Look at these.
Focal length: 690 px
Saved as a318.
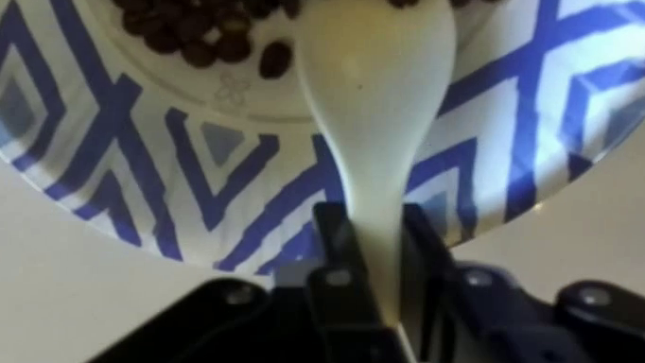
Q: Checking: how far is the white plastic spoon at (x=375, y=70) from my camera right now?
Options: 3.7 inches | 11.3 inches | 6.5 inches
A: 6.5 inches
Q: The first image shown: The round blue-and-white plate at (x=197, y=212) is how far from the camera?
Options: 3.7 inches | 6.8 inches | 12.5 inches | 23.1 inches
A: 6.8 inches
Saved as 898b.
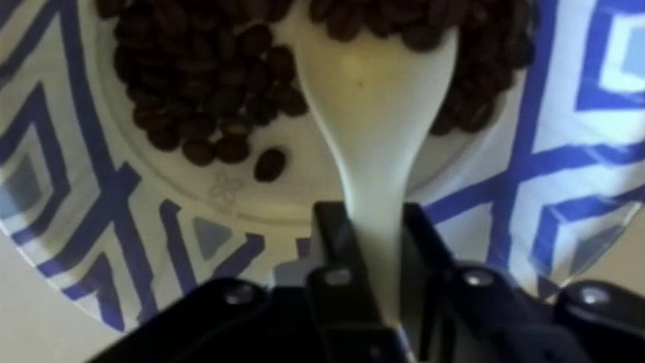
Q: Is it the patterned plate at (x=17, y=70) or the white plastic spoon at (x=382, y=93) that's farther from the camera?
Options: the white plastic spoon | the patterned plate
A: the white plastic spoon
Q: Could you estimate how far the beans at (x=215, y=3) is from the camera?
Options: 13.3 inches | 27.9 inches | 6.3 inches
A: 6.3 inches
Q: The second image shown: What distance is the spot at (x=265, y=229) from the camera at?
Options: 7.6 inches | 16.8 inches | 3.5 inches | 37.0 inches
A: 7.6 inches
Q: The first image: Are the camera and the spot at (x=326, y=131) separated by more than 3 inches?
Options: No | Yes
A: Yes
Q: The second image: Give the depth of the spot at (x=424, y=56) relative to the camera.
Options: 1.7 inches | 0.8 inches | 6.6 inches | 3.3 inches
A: 6.6 inches
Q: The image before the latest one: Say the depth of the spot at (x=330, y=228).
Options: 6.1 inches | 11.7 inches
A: 6.1 inches
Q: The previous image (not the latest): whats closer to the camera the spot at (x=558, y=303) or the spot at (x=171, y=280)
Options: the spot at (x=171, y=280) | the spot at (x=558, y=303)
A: the spot at (x=558, y=303)
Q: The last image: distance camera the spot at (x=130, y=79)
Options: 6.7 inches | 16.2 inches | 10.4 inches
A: 6.7 inches
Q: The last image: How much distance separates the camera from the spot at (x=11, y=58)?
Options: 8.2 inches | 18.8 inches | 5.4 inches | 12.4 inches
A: 5.4 inches
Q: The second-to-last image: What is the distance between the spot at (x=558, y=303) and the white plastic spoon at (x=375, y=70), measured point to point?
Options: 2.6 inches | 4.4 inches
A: 2.6 inches
